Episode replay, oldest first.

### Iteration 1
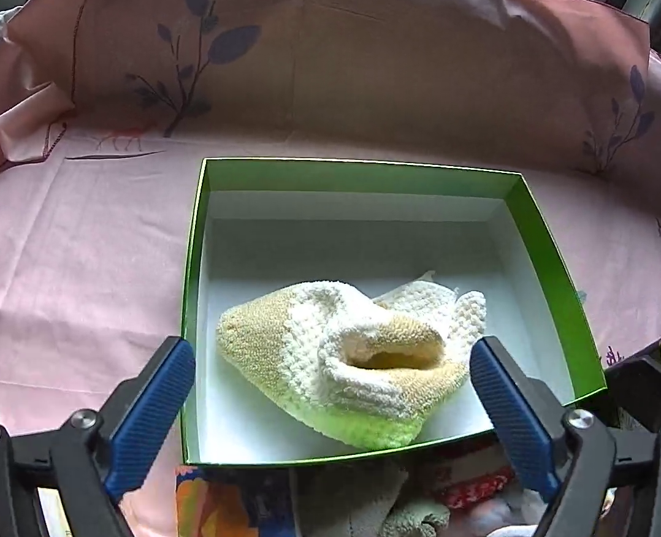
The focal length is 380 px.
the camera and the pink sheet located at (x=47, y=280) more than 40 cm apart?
No
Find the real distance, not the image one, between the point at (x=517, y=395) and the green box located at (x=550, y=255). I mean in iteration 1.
23 cm

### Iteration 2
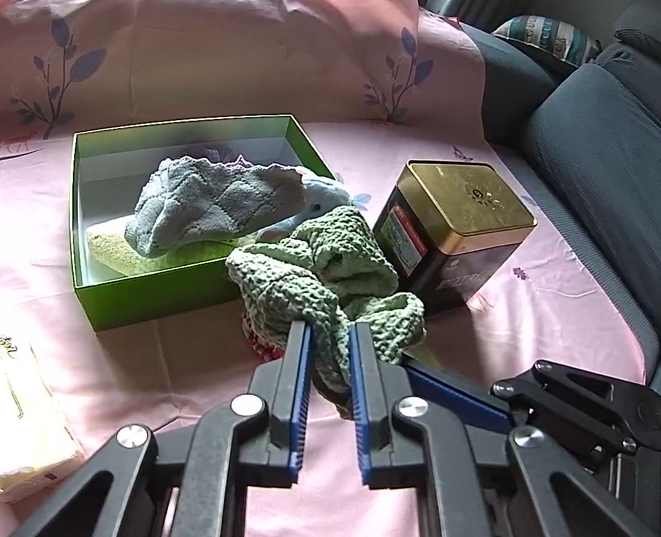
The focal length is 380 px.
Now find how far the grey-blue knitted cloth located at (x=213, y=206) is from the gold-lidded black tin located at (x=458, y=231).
20 cm
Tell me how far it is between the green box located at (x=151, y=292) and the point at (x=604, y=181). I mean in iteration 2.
90 cm
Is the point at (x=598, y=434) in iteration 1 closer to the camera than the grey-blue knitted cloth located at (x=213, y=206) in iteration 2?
Yes
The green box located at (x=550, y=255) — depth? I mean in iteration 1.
27 cm
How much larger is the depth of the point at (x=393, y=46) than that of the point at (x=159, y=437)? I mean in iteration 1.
27 cm
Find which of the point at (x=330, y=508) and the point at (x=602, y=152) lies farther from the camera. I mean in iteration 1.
The point at (x=602, y=152)
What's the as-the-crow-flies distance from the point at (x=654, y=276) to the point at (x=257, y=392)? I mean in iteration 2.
88 cm
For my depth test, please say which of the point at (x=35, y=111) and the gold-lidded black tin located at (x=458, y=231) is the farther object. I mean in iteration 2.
The point at (x=35, y=111)
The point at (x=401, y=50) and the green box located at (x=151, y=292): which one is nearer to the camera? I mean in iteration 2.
The green box located at (x=151, y=292)
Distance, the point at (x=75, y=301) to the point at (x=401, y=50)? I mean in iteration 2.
64 cm
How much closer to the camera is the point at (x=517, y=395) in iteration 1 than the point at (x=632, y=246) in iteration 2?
55 cm
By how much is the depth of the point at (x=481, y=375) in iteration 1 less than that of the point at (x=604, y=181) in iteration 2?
58 cm
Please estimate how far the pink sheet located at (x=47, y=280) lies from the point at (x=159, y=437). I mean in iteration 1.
25 cm
